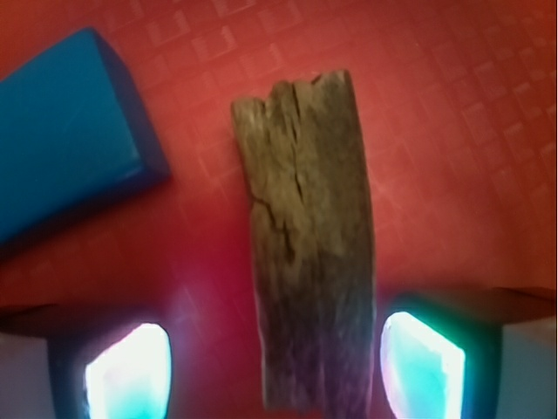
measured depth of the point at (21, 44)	6cm
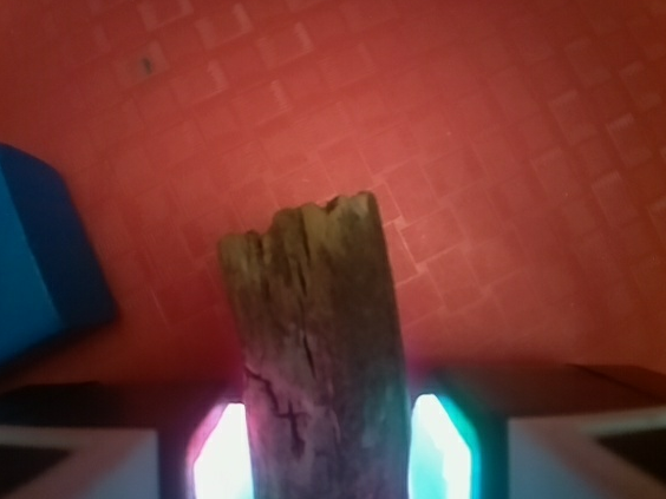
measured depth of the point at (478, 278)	7cm
